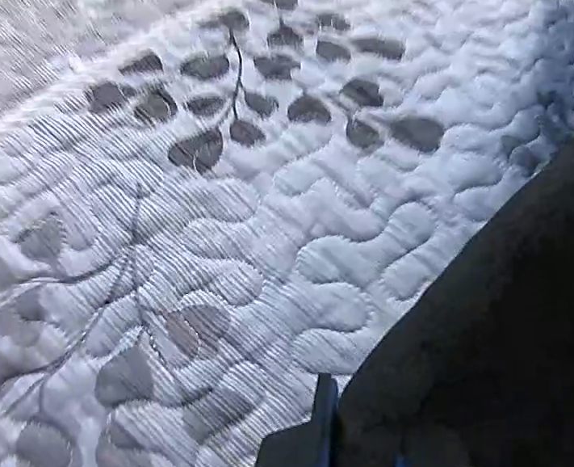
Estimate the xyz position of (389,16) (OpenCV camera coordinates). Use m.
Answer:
(0.060, -0.138, 0.289)

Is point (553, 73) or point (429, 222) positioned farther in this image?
point (553, 73)

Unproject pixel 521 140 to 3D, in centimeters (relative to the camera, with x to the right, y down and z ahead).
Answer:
(13.0, -5.4, 25.4)

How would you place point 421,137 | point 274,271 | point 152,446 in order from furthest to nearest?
point 421,137 → point 274,271 → point 152,446

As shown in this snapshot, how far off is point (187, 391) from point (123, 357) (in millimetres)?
29

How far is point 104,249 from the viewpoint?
204 millimetres

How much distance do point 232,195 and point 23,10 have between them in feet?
0.669

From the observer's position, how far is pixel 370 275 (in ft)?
0.692

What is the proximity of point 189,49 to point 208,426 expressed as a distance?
0.193m

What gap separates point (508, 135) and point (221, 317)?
0.183 metres

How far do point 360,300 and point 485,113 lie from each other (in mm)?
138

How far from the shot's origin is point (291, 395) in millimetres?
185

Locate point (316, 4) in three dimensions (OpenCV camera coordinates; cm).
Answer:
(1.4, -14.2, 28.6)

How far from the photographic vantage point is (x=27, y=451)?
0.531 feet

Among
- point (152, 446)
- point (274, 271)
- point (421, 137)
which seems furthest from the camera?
point (421, 137)

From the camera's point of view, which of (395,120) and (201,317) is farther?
(395,120)

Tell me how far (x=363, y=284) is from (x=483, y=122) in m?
0.124

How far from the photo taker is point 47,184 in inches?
8.45

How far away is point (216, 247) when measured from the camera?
0.210 meters

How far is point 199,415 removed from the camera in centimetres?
17.8

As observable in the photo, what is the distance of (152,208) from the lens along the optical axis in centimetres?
21.4

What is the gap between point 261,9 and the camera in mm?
280

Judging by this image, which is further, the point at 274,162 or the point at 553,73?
the point at 553,73
